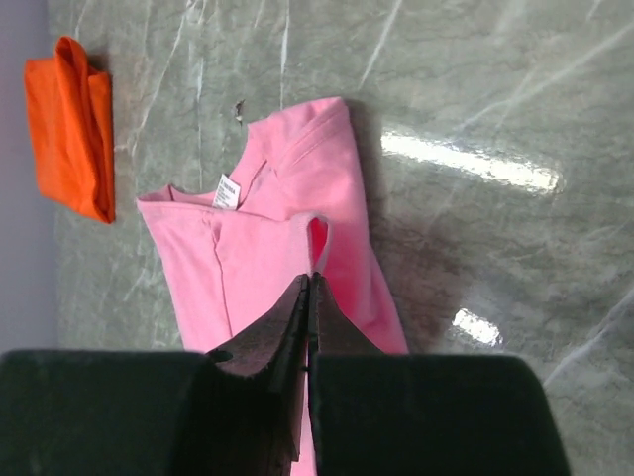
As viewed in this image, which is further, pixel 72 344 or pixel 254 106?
pixel 72 344

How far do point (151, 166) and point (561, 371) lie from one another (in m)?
0.37

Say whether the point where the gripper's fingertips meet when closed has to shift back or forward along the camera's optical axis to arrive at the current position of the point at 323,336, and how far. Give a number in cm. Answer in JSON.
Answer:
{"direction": "back", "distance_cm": 6.2}

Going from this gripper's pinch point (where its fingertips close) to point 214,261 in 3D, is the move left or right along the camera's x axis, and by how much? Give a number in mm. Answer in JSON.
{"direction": "left", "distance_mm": 78}

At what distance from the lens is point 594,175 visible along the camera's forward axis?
0.14 m

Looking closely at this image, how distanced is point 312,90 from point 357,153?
0.05 metres

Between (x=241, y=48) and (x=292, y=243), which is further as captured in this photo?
(x=241, y=48)

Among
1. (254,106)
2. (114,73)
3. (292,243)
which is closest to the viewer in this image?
(292,243)

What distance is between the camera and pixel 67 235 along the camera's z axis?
0.60 meters

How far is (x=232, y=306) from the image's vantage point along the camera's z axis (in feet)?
0.93

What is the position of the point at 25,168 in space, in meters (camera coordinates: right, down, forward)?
(-0.496, -0.113, 0.639)

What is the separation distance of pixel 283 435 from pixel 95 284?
1.849 feet

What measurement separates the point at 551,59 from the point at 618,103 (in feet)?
0.09

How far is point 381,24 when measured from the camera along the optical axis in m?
0.19

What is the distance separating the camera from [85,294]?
575 mm

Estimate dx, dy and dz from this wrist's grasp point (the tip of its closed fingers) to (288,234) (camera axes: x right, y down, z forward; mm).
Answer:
(-15, -20, 75)

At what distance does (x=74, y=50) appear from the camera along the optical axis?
405 mm

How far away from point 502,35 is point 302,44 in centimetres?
11.6

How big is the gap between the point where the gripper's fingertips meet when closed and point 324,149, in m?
0.08

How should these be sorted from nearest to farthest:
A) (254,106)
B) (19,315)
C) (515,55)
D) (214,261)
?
1. (515,55)
2. (254,106)
3. (214,261)
4. (19,315)

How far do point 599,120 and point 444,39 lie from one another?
0.237 ft

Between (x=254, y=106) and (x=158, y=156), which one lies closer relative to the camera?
(x=254, y=106)

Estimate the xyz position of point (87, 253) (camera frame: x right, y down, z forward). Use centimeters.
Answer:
(-33.5, 2.4, 54.7)

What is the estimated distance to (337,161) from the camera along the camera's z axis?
0.649ft

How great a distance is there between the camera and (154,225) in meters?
0.34

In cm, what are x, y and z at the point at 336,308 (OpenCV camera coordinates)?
(0.3, 2.0, 10.8)

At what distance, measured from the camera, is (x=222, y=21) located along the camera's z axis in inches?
10.91
